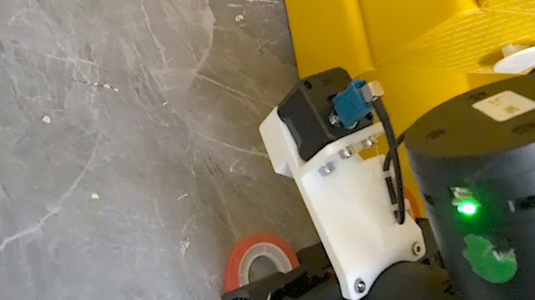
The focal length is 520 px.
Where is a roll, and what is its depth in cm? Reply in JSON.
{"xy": [258, 253], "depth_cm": 33.4}
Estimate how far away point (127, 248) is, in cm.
30.1
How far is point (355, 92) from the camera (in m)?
0.25
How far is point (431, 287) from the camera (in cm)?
21.9
